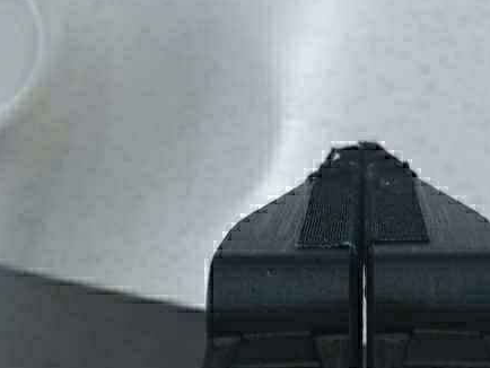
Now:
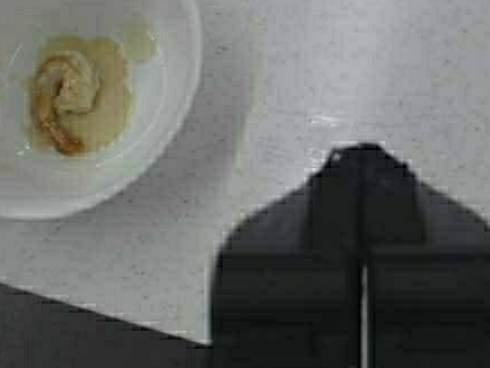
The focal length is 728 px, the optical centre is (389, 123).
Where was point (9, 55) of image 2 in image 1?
out of view
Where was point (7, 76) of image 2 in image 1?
out of view
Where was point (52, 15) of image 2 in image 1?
out of view
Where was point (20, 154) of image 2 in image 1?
out of view
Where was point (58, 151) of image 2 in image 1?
out of view
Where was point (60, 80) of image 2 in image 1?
out of view
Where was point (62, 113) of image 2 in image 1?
out of view
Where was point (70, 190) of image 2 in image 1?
out of view
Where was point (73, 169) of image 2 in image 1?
out of view
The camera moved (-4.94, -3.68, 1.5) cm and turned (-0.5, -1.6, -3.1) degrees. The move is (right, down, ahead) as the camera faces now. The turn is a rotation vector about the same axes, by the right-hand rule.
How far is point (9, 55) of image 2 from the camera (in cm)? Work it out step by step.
Same point in image 1: out of view, so can't triangulate
Depth by eye ≈ 37.3 cm
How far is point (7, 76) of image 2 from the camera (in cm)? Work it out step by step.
Same point in image 1: out of view, so can't triangulate
Depth by eye ≈ 37.1 cm
